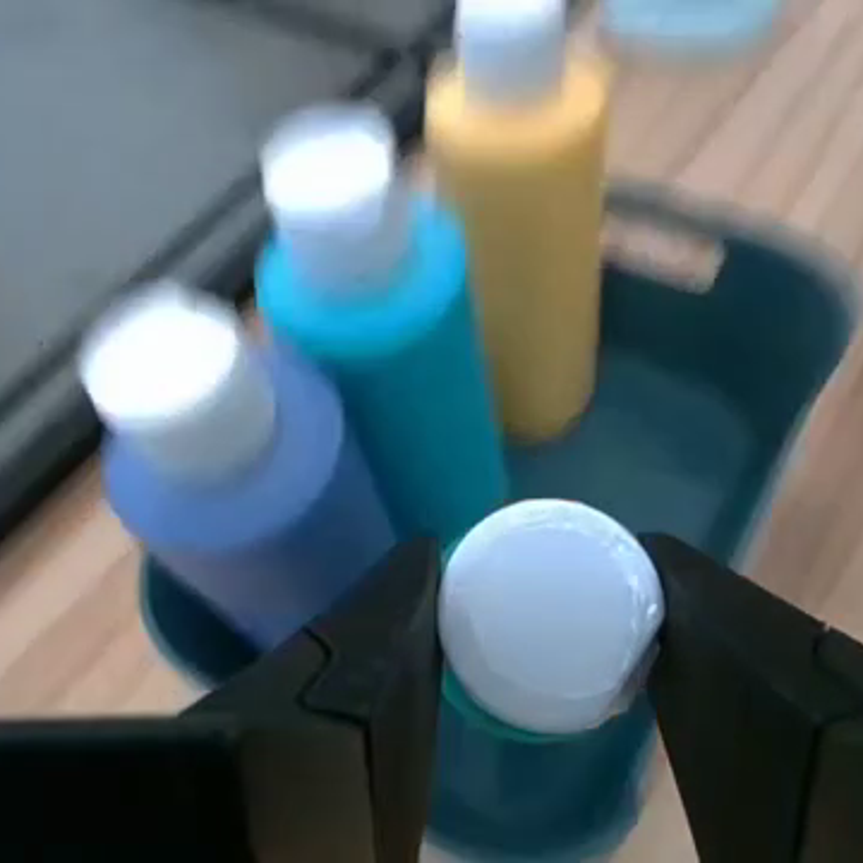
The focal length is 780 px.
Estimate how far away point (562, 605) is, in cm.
8.9
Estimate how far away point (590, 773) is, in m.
0.23
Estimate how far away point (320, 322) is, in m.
0.16
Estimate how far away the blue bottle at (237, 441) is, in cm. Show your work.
Actual span ≈ 4.7 cm
Edge pixels: (141, 538), (310, 368)
Apparent span = sqrt((310 - 141)^2 + (538 - 368)^2) = 240 px
Depth = focal length * actual span / apparent span = 780 * 4.7 / 240 = 15.3 cm
